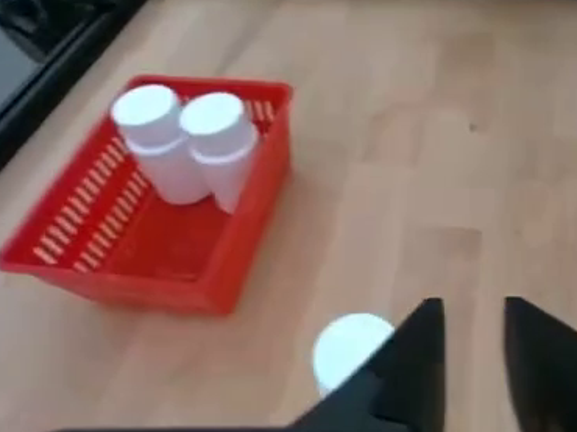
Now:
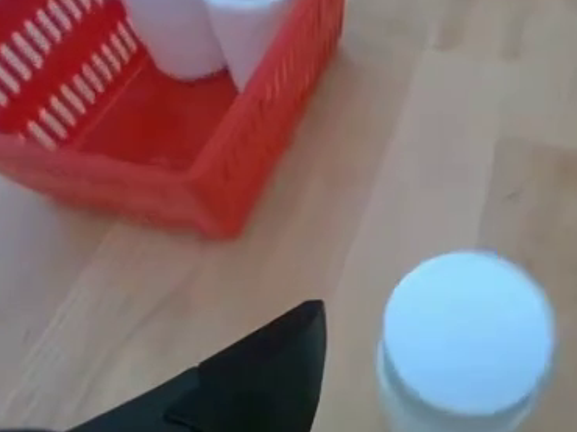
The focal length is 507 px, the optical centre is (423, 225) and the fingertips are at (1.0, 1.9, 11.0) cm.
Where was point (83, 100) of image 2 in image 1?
[114, 230]
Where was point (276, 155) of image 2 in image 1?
[252, 252]
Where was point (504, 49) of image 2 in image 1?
[410, 156]
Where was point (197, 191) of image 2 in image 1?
[205, 292]
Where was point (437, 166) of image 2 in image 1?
[364, 249]
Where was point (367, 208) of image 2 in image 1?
[317, 285]
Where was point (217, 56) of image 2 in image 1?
[205, 189]
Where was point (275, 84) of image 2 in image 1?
[247, 212]
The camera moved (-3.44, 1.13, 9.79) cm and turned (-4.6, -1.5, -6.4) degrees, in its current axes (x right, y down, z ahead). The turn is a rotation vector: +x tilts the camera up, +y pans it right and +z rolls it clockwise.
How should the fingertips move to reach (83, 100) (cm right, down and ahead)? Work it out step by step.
In image 1: (114, 230)
Lens distortion: small
Without the rotation = (114, 230) rotated by (4.6, 1.5, 6.4) degrees = (134, 156)
Shift in y = 156 − 100 = 56 px
Pixels from centre = 156 − 225 = -69 px
Depth = (focal length × move down − pixels from centre × move ahead) ÷ shift = (507 × 1.13 − (-69) × 9.79) ÷ 56 = (572.91 − (-675.51)) ÷ 56 = 1248.42 ÷ 56 = 22.3 cm
Right of the camera ≈ -15.2 cm
Down from the camera ≈ -5.6 cm
From the fingertips = (right, down, depth) − fingertips = (-15.2, -5.6, 22.3) − (1.0, 1.9, 11.0) = (-16.2, -7.5, 11.3) cm
Between the fingers? no
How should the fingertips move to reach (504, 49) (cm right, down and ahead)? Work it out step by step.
In image 1: (410, 156)
Lens distortion: small
Without the rotation = (410, 156) rotated by (4.6, 1.5, 6.4) degrees = (433, 114)
Shift in x = 433 − 504 = -71 px
Pixels from centre = 433 − 423 = 10 px
Depth = (focal length × move right − pixels from centre × move ahead) ÷ shift = (507 × (-3.44) − 10 × 9.79) ÷ (-71) = (-1744.08 − 97.9) ÷ (-71) = -1841.98 ÷ (-71) = 25.9 cm
Right of the camera = (x − centre x) × depth ÷ focal length = (504 − 423) × 25.9 ÷ 507 = 4.1 cm
Down from the camera = (y − centre y) × depth ÷ focal length = (49 − 225) × 25.9 ÷ 507 = -9.0 cm
From the fingertips = (right, down, depth) − fingertips = (4.1, -9.0, 25.9) − (1.0, 1.9, 11.0) = (3.1, -10.9, 14.9) cm
Between the fingers? no
